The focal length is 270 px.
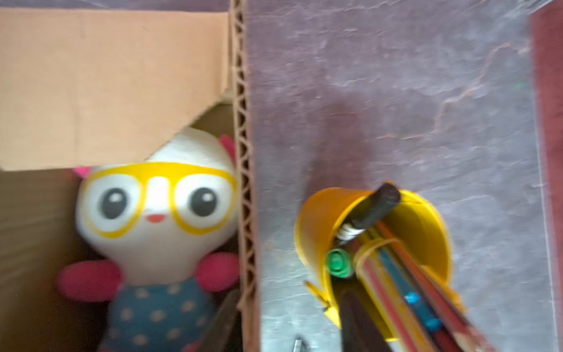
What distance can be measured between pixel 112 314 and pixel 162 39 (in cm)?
16.7

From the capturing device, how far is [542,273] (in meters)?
0.328

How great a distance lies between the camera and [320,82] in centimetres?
29.9

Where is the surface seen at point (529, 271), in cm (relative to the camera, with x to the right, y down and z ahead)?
(30.3, 10.8, 32.6)

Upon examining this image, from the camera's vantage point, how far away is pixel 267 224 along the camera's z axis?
289 mm

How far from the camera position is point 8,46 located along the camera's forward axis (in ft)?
0.366

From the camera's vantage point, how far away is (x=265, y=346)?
0.287m

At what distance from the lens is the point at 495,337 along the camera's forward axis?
31.9 cm

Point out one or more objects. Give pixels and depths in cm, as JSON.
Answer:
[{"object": "white plush toy", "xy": [156, 212], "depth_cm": 17.6}]

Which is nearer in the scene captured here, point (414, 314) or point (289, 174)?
point (414, 314)

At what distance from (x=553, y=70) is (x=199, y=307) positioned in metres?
0.529

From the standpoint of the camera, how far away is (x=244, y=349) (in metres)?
0.077

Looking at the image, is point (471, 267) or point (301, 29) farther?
point (471, 267)

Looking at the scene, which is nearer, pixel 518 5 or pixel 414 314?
pixel 414 314

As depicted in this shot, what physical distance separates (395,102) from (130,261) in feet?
0.979

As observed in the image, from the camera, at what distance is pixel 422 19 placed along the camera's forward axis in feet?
1.032

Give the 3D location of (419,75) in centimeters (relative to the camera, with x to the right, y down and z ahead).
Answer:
(16.9, -11.5, 31.3)

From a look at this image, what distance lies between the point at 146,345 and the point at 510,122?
0.434 m
